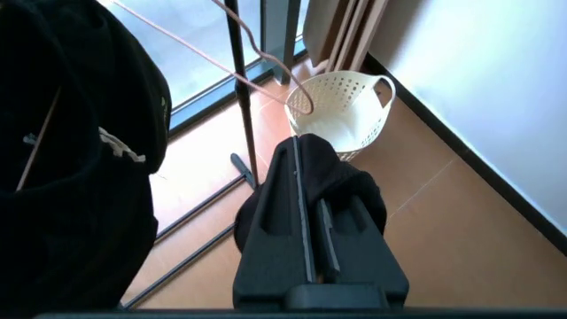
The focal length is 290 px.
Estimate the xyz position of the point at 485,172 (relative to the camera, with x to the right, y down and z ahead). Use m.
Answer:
(1.010, 0.064, 1.406)

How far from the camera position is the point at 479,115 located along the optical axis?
4.206 feet

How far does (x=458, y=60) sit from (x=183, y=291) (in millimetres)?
1501

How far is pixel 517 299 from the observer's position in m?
1.246

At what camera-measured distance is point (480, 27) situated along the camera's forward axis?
107.0 centimetres

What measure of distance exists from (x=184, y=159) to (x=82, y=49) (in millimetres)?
1001

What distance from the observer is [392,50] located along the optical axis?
1453 millimetres

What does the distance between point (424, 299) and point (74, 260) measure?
1.285 meters

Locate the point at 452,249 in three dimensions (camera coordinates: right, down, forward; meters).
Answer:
(0.779, 0.410, 1.299)

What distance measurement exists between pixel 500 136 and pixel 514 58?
0.363 metres

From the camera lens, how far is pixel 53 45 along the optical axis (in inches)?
14.51

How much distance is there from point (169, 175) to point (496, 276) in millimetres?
1554

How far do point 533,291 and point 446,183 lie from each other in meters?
0.577

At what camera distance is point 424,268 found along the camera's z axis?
1.253 meters

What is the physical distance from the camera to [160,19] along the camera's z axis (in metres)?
1.012

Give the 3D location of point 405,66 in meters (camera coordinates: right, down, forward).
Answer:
(0.627, -0.471, 1.448)

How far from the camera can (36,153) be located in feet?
1.182

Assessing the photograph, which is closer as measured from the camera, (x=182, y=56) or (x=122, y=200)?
(x=122, y=200)

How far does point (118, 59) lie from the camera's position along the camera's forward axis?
49.5cm

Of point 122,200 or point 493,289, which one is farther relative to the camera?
point 493,289
